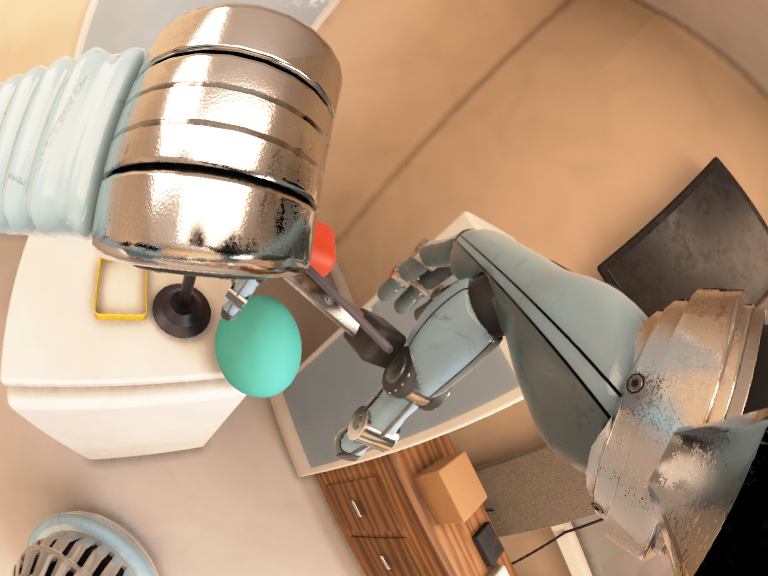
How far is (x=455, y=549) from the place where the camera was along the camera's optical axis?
2.578ft

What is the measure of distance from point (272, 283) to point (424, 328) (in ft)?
5.77

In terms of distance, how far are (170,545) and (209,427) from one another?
620mm

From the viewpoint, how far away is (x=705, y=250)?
59.8 cm

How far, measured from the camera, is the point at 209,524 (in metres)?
0.76

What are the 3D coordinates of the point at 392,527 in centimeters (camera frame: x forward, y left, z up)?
(83.8, -3.0, -85.8)

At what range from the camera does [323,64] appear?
62mm

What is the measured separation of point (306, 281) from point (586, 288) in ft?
0.38

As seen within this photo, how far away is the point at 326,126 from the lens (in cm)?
7.2

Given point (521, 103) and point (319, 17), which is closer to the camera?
point (319, 17)

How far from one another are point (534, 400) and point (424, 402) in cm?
6.3

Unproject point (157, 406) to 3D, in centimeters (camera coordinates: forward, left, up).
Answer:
(40.7, 41.0, -21.5)

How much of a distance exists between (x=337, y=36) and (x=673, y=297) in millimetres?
1595

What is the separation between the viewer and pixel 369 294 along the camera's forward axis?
74.03 inches

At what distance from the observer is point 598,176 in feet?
3.22

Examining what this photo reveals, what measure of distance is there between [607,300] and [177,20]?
127 millimetres

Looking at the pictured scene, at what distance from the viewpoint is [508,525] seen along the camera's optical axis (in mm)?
979

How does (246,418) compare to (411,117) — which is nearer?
(246,418)

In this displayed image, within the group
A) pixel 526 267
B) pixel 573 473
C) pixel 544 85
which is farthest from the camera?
pixel 544 85

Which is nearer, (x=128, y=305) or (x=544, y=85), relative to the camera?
(x=128, y=305)

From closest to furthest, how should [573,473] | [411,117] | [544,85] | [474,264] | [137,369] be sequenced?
[474,264], [137,369], [573,473], [544,85], [411,117]

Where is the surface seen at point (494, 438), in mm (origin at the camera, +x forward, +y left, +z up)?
(1266, -536, -730)

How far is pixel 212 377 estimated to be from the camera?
0.49 metres
